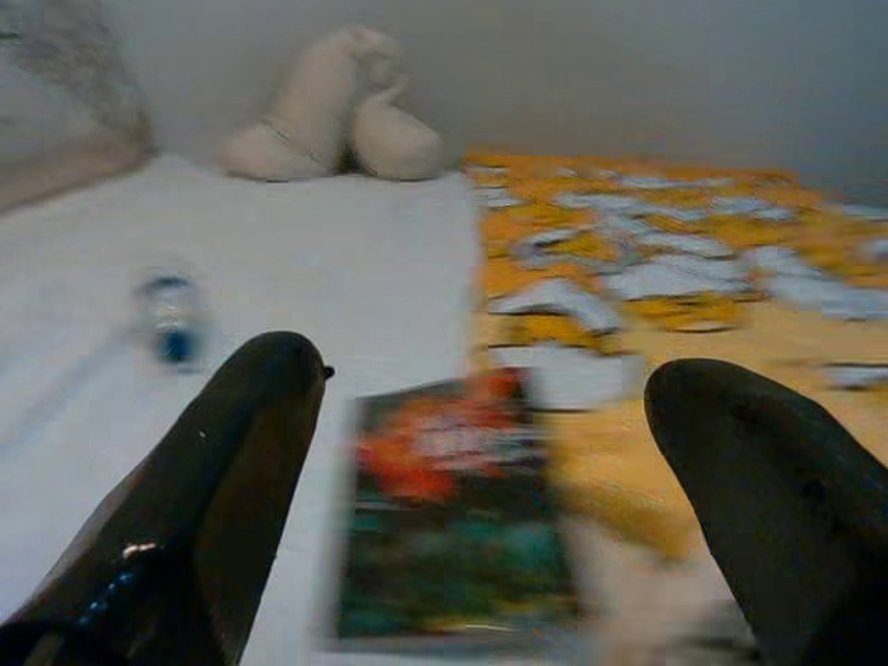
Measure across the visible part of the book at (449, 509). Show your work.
Real size ≈ 12.5 cm
Opposite edges: (351, 509), (555, 509)
Size in pixels = 555 - 351 = 204 px
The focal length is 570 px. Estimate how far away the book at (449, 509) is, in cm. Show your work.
Distance = focal length × real size / size in pixels = 570 × 12.5 / 204 = 34.9 cm
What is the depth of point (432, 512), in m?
0.349
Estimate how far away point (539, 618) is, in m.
0.292
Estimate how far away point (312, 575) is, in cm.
32.2
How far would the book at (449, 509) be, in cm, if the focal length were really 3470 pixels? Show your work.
Distance = focal length × real size / size in pixels = 3470 × 12.5 / 204 = 212.6 cm
